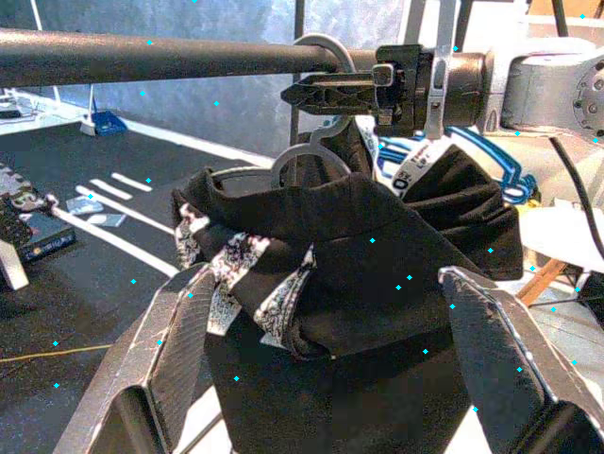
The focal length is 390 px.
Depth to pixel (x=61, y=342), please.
Estimated at 105.1 cm.
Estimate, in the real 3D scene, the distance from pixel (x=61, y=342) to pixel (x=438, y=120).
Close to 116.7 cm.
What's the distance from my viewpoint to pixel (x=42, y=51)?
Maybe 11.0 cm.
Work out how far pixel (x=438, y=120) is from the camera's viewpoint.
Looks like 26.0 cm.
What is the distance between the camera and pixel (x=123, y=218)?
Roughly 161.6 cm from the viewpoint.
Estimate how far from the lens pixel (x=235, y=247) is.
Estimated at 33.3 cm.
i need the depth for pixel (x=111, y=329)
Roughly 109.9 cm from the viewpoint.
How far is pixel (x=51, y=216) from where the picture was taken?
Its depth is about 157.0 cm.
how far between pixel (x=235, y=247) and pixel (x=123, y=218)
Straight line: 146.4 cm.
